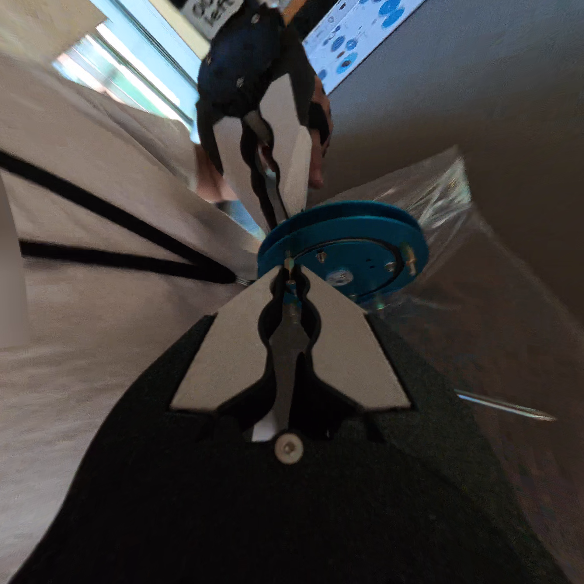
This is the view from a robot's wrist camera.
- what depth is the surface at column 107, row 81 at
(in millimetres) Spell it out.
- two thousand five hundred twenty-one millimetres
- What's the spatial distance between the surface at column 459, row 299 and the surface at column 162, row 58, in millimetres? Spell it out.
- five thousand forty-four millimetres
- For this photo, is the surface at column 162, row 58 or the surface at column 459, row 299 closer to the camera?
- the surface at column 459, row 299
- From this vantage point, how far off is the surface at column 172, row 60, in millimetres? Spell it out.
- three thousand five hundred eighty-two millimetres
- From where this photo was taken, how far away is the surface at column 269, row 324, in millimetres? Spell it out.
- one hundred millimetres
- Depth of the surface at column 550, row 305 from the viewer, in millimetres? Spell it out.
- one hundred forty-six millimetres
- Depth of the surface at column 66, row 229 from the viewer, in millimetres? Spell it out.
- one hundred ninety-six millimetres
